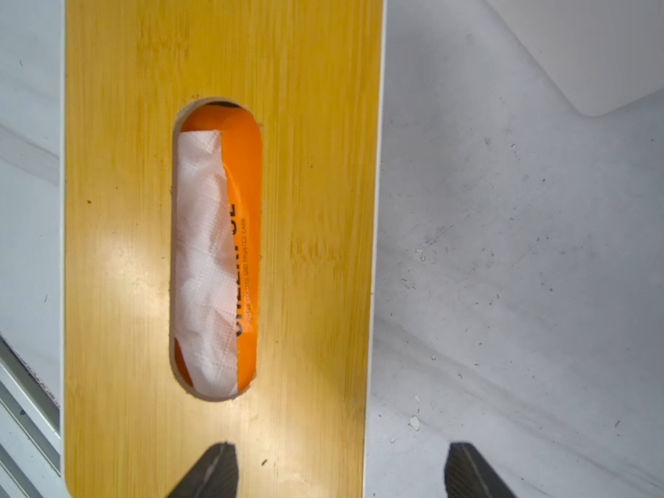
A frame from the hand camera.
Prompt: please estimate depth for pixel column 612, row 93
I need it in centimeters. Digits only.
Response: 19.3

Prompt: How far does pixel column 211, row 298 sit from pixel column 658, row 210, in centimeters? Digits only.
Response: 26.7

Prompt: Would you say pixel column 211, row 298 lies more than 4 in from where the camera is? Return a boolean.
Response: True

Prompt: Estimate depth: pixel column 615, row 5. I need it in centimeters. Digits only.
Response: 15.8

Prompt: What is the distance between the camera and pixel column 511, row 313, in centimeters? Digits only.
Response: 22.3

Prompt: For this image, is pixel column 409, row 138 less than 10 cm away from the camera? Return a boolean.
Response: False

